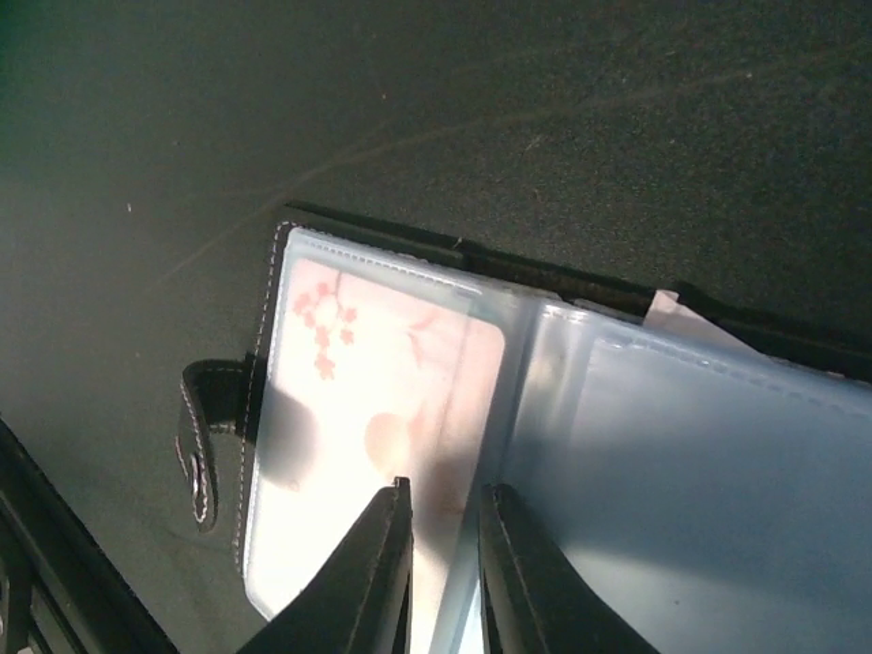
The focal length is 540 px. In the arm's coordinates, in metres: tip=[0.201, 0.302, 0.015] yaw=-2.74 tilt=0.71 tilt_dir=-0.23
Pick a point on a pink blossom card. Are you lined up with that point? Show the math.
Pink blossom card: at (368, 395)
Going straight down, the gripper lands at: (445, 514)
Error right in the image ≈ -0.019 m
Error up in the image ≈ 0.020 m
Image right, in the arm's axes = (cos(yaw), sin(yaw)) = (cos(-2.74), sin(-2.74)) = (-0.920, -0.391)
Image up, in the arm's axes = (-sin(yaw), cos(yaw)) = (0.391, -0.920)
Move = error right · image right + error up · image up = -0.019 · (-0.920, -0.391) + 0.020 · (0.391, -0.920) = (0.025, -0.011) m
New position = tip + move = (0.201, 0.302) + (0.025, -0.011) = (0.226, 0.291) m
Distance to move = √(0.025² + (-0.011)²) = 0.027 m
Lined up (within 0.02 m)? 0.027 ≥ 0.02, so no
